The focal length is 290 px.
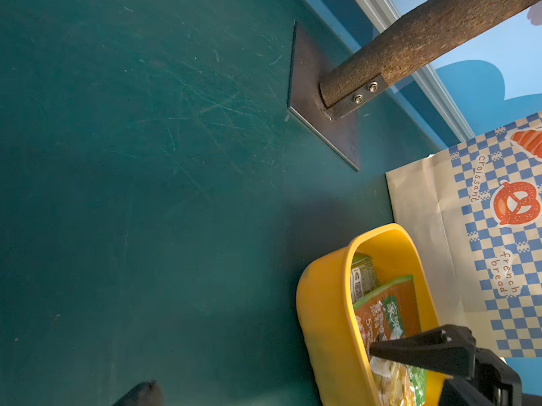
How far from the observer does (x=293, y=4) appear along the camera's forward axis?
0.37m

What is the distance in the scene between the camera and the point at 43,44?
0.17 meters

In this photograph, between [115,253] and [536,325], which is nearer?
[115,253]

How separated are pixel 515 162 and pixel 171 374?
413 mm

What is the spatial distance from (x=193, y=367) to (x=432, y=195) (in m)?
0.36

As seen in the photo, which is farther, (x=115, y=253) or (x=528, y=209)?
(x=528, y=209)

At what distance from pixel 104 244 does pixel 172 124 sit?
0.09 metres

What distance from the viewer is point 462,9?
25.2cm

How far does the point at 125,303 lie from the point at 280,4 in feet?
1.10

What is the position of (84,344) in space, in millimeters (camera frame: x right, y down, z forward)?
(-88, 64, 146)

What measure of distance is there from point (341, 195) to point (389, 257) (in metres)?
0.09

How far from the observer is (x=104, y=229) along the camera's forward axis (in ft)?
0.55

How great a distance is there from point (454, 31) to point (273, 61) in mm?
178

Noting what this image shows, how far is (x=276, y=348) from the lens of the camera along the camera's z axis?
0.22 meters

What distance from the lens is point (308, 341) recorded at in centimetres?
21.4

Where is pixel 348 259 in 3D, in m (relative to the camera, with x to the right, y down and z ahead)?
(0.055, 0.038, 0.196)

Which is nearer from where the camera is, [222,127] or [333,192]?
[222,127]

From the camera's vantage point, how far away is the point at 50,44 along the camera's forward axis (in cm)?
17.6

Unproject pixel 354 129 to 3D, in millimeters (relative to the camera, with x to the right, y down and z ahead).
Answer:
(117, -94, 393)

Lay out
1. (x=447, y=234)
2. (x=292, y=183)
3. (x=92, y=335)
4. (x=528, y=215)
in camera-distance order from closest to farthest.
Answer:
1. (x=92, y=335)
2. (x=292, y=183)
3. (x=528, y=215)
4. (x=447, y=234)

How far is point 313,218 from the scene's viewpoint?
0.939 ft

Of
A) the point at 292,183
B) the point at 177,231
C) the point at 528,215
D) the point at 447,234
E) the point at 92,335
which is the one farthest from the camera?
the point at 447,234

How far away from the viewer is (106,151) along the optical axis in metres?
0.18
